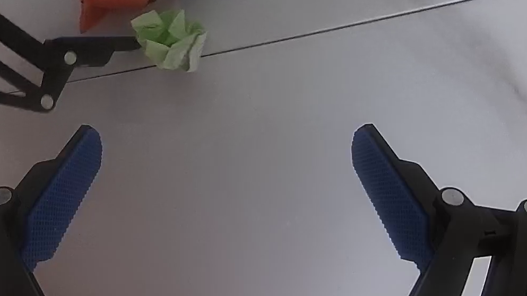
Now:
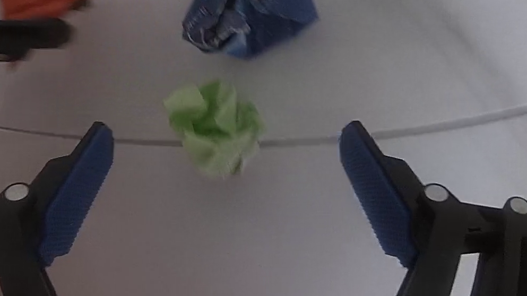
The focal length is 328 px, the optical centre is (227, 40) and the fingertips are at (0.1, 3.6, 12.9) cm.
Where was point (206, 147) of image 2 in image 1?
[163, 50]
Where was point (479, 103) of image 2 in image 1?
[389, 3]
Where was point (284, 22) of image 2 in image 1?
out of view
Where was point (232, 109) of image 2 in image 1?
[182, 21]
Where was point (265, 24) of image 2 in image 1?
out of view
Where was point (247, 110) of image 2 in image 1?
[192, 22]
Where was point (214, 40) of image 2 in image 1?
out of view
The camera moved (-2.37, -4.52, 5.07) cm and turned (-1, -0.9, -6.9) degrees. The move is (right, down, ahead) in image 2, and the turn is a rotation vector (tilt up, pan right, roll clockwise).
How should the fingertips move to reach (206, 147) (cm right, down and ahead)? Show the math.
Same point in image 1: (163, 50)
Lens distortion: small
Without the rotation = (163, 50) rotated by (1, 0.9, 6.9) degrees = (168, 37)
Disparity in y = 37 − 147 = -110 px
Pixels from centre = 37 − 40 = -3 px
Depth = (focal length × move down − pixels from centre × move ahead) / disparity = (328 × (-4.52) − (-3) × 5.07) / (-110) = (-1482.56 − (-15.21)) / (-110) = -1467.35 / (-110) = 13.3 cm
Right of the camera ≈ -0.9 cm
Down from the camera ≈ 4.5 cm
Offset = (right, down, depth) − fingertips = (-0.9, 4.5, 13.3) − (0.1, 3.6, 12.9) = (-1.0, 0.9, 0.4) cm
Between the fingers? yes
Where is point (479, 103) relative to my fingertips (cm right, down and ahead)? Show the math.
Same point in image 1: (389, 3)
Lens distortion: too large to triangulate
Depth by eye ≈ 12.4 cm
Right of the camera ≈ 12.5 cm
Down from the camera ≈ 3.1 cm
Offset = (right, down, depth) − fingertips = (12.5, 3.1, 12.4) − (0.1, 3.6, 12.9) = (12.4, -0.5, -0.5) cm
Between the fingers? no
